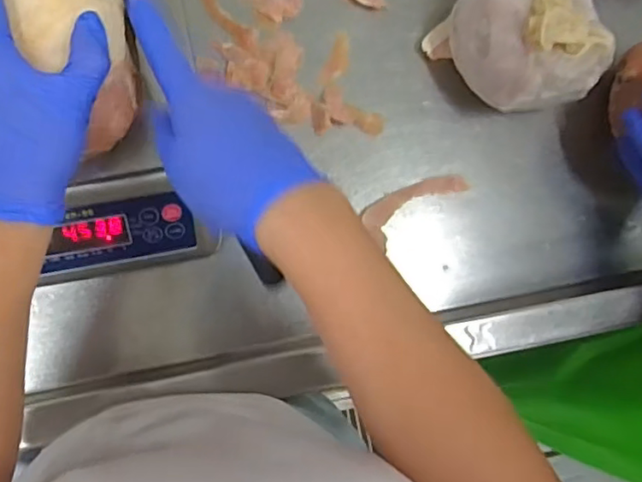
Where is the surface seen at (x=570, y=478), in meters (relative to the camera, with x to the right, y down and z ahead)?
(0.628, 0.610, 1.611)

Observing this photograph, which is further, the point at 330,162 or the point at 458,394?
the point at 330,162

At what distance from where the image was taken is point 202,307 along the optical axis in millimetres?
551

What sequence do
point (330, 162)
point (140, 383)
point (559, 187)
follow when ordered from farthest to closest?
point (559, 187)
point (330, 162)
point (140, 383)

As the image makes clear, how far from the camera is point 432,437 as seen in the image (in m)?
0.316

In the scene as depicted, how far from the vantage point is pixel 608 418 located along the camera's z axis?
731 millimetres

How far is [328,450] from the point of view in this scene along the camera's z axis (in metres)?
0.350

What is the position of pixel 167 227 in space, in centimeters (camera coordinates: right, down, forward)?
(-13.3, -1.2, 49.0)

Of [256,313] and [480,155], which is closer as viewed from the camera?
[256,313]

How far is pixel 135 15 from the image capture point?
1.158 feet

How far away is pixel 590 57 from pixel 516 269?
0.666ft

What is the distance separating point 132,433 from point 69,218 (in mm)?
179

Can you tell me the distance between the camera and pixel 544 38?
0.523 metres

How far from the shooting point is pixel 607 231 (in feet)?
2.087

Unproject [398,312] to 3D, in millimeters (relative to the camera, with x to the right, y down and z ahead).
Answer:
(40, 39, 328)

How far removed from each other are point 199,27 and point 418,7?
22.0cm

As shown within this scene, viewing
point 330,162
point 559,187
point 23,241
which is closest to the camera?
point 23,241

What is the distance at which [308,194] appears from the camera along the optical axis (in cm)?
30.3

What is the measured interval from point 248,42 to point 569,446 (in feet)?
2.075

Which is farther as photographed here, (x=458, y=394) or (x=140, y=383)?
(x=140, y=383)

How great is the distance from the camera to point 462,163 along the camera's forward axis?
0.606m

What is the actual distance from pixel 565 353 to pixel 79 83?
0.676 m

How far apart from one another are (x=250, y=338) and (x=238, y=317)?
0.074ft
